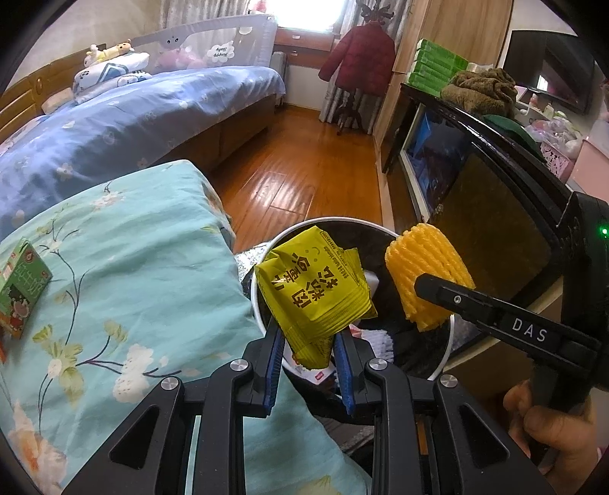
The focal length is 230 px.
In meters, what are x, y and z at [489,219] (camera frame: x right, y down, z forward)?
(0.311, -0.072, 0.314)

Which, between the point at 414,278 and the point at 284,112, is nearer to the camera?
the point at 414,278

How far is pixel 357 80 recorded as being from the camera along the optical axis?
1454 mm

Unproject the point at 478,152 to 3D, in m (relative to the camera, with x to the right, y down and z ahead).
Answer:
(0.347, -0.221, 0.351)

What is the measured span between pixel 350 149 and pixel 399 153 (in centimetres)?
72.1

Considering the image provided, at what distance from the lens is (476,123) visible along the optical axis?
34.2 cm

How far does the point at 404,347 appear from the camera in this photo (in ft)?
0.825

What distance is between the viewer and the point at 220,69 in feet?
2.576

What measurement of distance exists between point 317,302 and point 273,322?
0.076 feet

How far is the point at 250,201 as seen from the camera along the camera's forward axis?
3.280ft

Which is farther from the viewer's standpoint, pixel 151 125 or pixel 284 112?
pixel 284 112

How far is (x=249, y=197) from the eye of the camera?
3.337 ft

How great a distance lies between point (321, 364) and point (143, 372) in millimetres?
113

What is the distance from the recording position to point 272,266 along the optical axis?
0.355ft

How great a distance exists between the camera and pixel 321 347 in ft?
0.368

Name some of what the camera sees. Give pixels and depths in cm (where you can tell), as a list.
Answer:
- green carton (21, 284)
- floral-covered table (133, 274): 15.2 cm
- yellow snack packet (312, 289): 10.6 cm

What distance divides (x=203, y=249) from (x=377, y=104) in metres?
2.255

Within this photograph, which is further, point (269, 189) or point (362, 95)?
point (362, 95)
